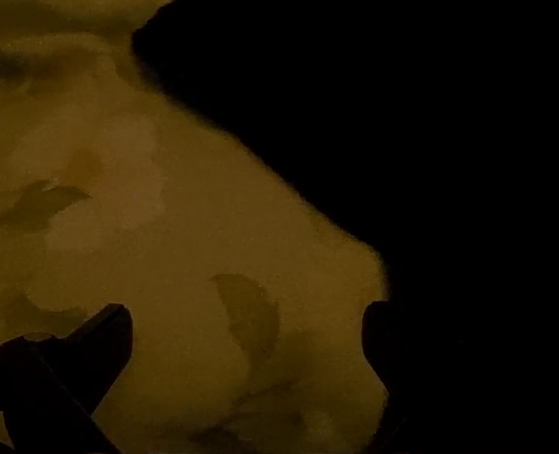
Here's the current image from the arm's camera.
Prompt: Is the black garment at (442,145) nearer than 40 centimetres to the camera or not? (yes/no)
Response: Yes.

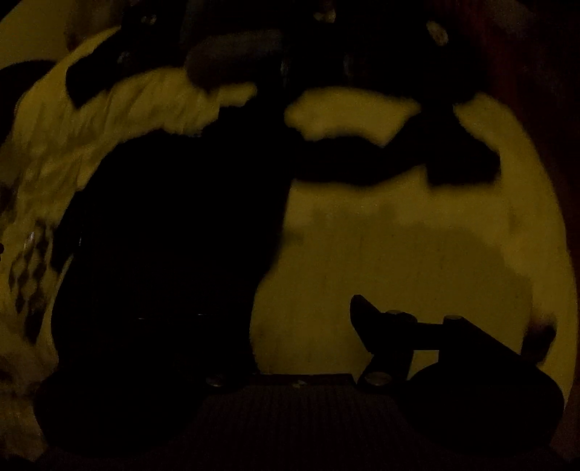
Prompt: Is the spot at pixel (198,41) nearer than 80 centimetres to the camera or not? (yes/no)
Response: Yes.

